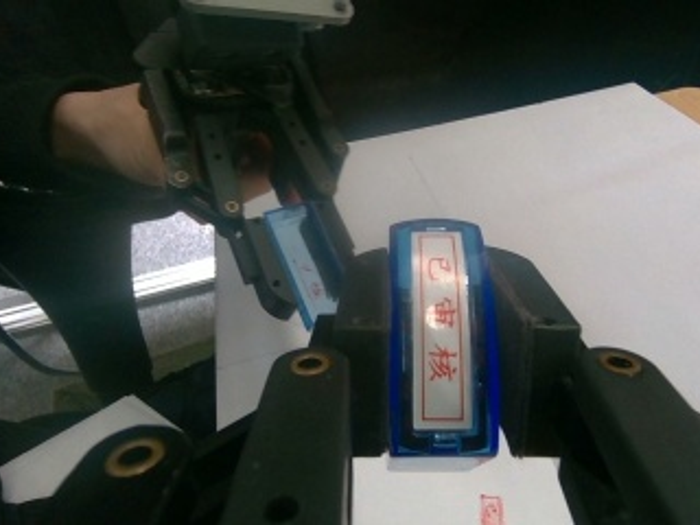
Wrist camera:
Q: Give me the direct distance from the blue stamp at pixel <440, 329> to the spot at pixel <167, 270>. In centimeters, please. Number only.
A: 143.0
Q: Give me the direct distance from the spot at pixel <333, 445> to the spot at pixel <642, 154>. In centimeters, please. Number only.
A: 48.8
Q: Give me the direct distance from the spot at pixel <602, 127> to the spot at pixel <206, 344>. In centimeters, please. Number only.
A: 100.6
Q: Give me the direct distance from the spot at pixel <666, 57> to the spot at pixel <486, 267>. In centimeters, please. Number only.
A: 138.0
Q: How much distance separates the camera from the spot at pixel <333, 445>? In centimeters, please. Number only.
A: 5.5
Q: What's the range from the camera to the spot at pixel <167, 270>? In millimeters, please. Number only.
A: 1411
